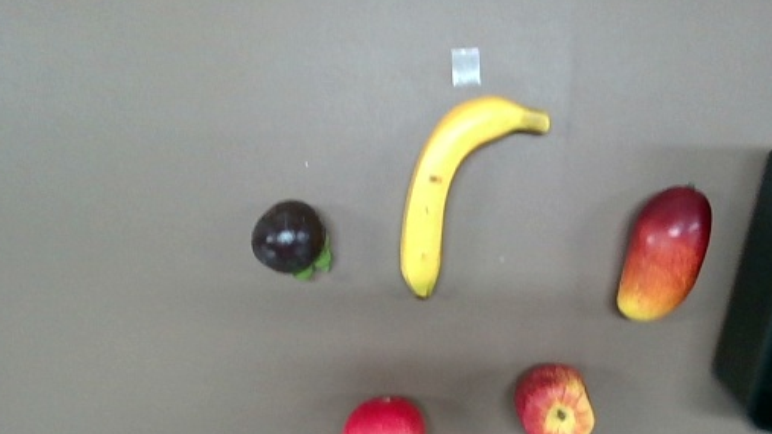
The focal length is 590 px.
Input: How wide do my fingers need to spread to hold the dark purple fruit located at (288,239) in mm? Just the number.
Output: 60
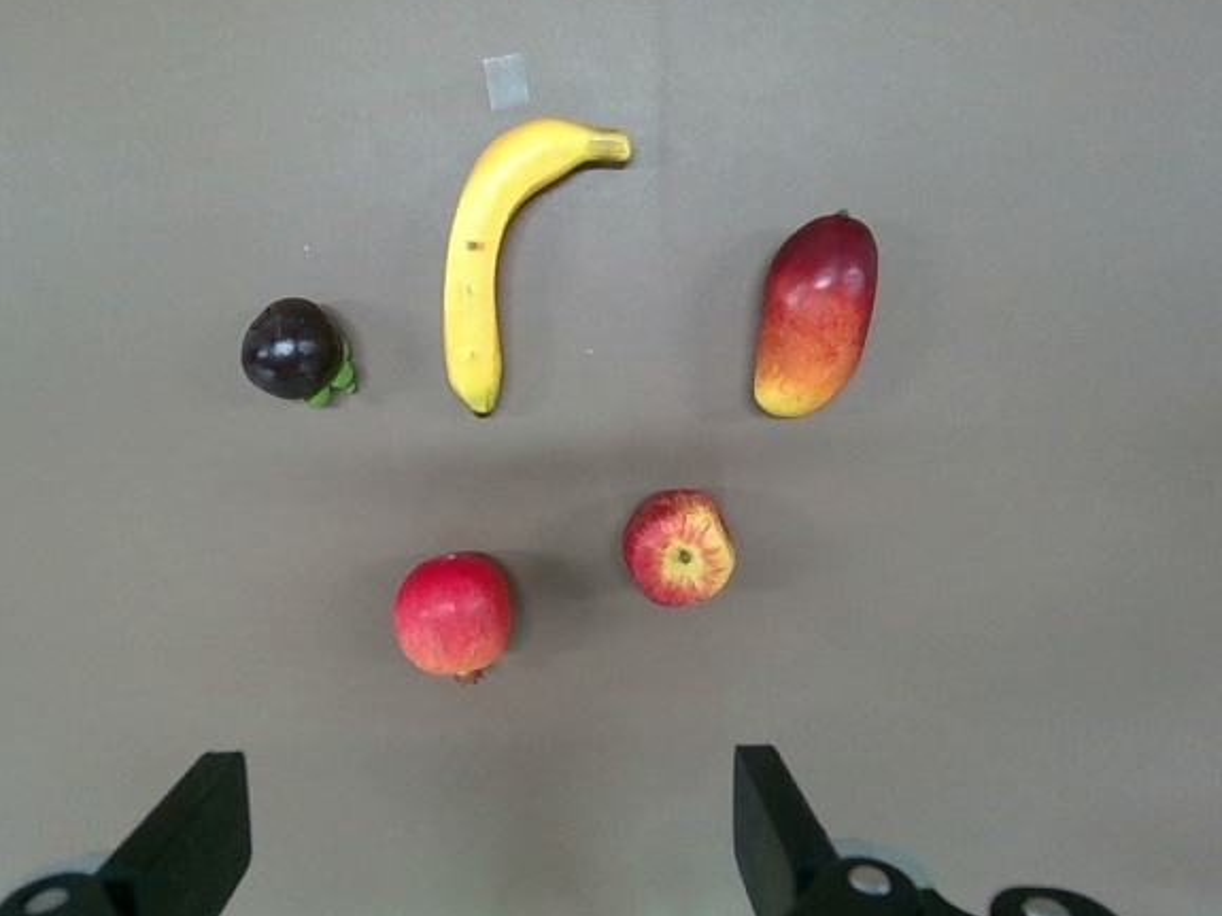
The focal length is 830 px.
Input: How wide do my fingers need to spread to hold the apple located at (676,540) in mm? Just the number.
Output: 63
